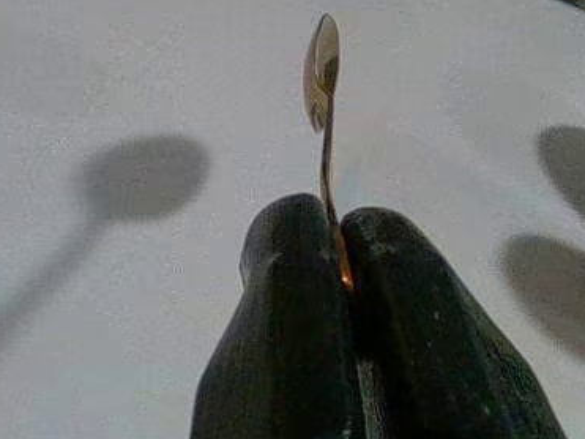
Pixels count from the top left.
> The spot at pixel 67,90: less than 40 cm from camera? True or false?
true
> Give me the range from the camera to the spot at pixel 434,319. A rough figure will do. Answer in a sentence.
In camera coordinates, the spot at pixel 434,319 has a depth of 7 cm.
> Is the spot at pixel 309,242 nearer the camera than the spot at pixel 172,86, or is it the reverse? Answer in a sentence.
Of the spot at pixel 309,242 and the spot at pixel 172,86, the one in front from the camera's view is the spot at pixel 309,242.
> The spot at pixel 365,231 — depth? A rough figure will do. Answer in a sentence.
The spot at pixel 365,231 appears at a camera distance of 9 cm.
